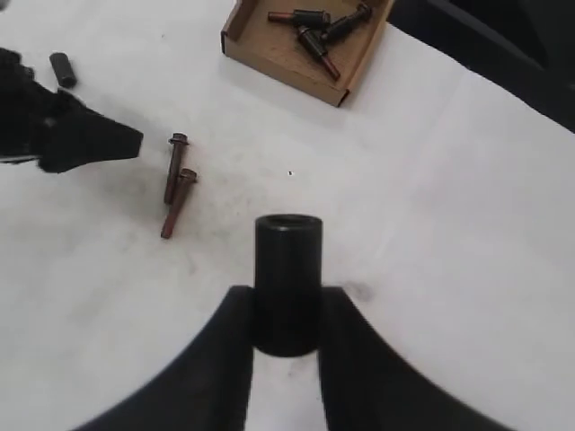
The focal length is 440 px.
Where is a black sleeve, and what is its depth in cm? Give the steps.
Location: (287, 270)
Edge pixels: (254, 284), (321, 286)
Size in pixels = √((321 - 254)² + (286 - 284)²) = 67 px
Physical size ≈ 1.7 cm
Depth = focal length × physical size / size in pixels = 440 × 1.7 / 67 = 11.2 cm
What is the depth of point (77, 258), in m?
0.432
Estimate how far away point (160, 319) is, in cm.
42.7
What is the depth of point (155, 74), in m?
0.492
